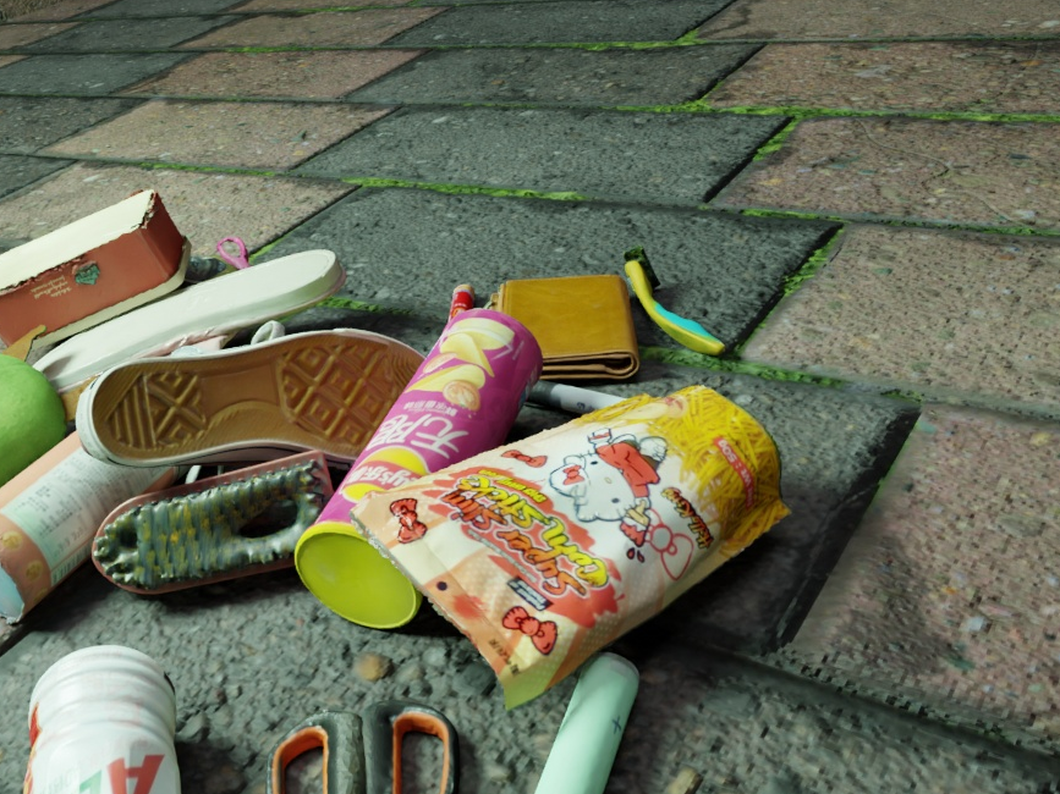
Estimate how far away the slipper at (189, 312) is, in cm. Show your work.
Opposite edges: (39, 369), (341, 265)
True size parallel to the image plane ≈ 25.3 cm
Size in pixels = √((341 - 39)² + (369 - 265)²) = 319 px
Focal length ≈ 1120 px
Depth = focal length · true size / size in pixels = 1120 · 25.3 / 319 = 88.8 cm
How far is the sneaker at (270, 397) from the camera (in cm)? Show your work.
Opposite edges: (79, 397), (398, 397)
True size parallel to the image plane ≈ 20.2 cm
Size in pixels = 398 - 79 = 319 px
Depth = focal length · true size / size in pixels = 1120 · 20.2 / 319 = 70.9 cm
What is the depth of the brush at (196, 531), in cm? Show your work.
Opposite edges: (91, 556), (331, 492)
True size parallel to the image plane ≈ 14.6 cm
Size in pixels = √((331 - 91)² + (556 - 492)²) = 248 px
Depth = focal length · true size / size in pixels = 1120 · 14.6 / 248 = 65.9 cm
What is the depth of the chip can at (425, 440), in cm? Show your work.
Opposite edges: (499, 311), (340, 617)
True size parallel to the image plane ≈ 20.0 cm
Size in pixels = √((499 - 340)² + (617 - 311)²) = 345 px
Depth = focal length · true size / size in pixels = 1120 · 20.0 / 345 = 64.9 cm
